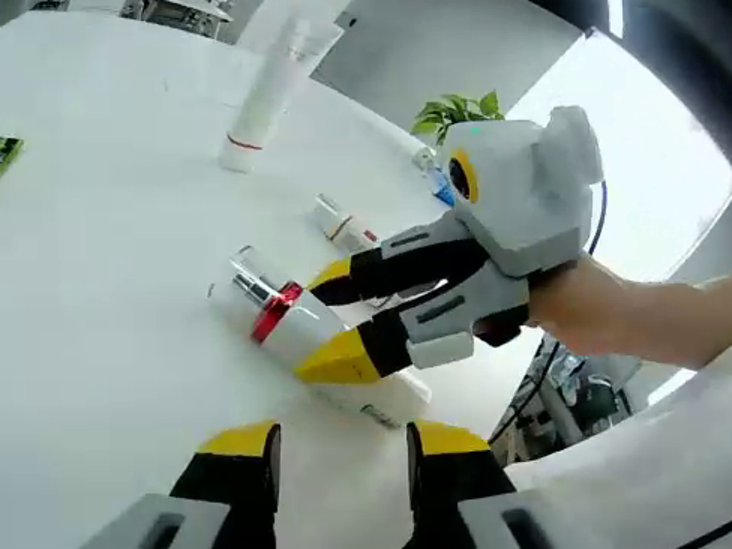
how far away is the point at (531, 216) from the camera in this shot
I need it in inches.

About 5.0 in.

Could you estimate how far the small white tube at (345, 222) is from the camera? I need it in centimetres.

About 32.7 cm.

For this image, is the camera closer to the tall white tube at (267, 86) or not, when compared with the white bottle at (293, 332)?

No.

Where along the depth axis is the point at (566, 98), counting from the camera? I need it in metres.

About 1.831 m.

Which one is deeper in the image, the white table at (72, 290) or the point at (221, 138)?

The point at (221, 138).

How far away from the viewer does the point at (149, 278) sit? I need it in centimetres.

About 16.8 cm.

